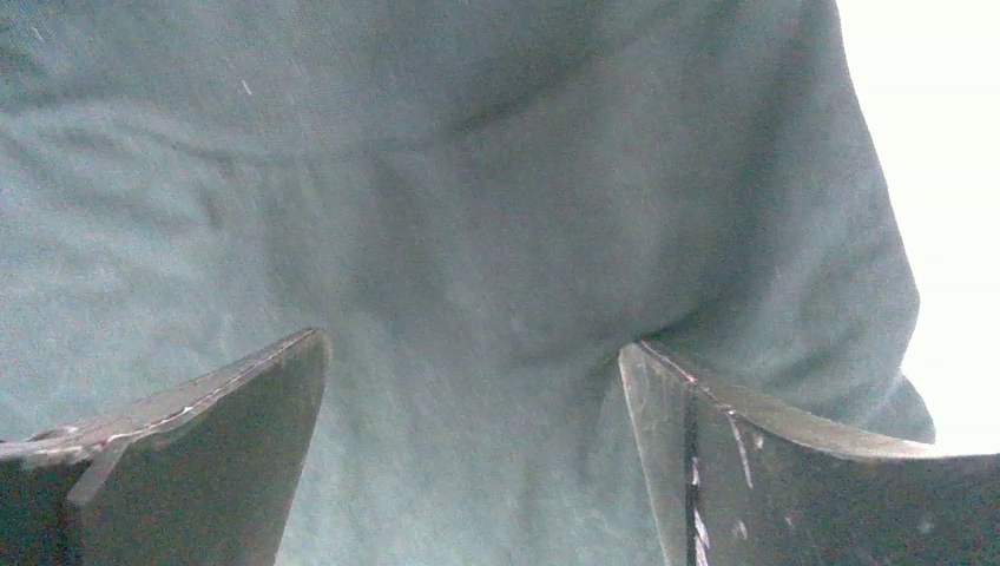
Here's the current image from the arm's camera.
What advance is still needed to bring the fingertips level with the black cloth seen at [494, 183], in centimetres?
2

